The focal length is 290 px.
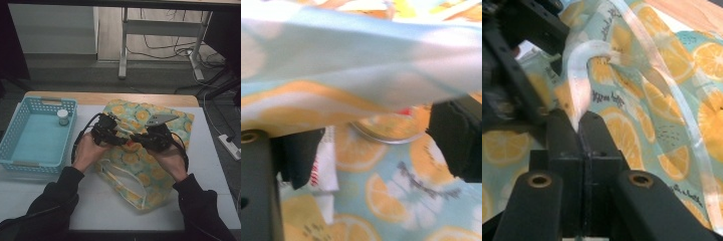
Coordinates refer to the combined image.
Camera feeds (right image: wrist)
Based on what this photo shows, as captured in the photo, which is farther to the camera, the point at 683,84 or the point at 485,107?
the point at 683,84

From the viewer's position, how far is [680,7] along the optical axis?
1.380ft

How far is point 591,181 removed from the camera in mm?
81

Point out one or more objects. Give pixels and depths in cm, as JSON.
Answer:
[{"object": "pale strap", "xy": [638, 38], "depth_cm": 17.4}]

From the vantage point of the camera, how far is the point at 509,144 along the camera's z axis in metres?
0.220

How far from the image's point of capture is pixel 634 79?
0.586ft

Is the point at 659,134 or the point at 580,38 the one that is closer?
the point at 580,38

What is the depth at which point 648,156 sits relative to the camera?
182 mm

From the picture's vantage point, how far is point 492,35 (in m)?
0.121

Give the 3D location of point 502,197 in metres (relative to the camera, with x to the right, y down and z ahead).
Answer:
(-0.071, 0.056, 0.201)

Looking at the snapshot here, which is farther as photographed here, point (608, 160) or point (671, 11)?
point (671, 11)

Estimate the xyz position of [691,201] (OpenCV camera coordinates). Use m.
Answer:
(0.053, 0.049, 0.191)

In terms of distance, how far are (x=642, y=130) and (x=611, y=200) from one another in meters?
0.102

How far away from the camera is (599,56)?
0.540 ft

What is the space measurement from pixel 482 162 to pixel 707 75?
0.729 ft

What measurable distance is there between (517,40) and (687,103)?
0.361ft

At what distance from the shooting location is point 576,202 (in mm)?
80

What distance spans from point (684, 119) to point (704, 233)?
5.31 inches
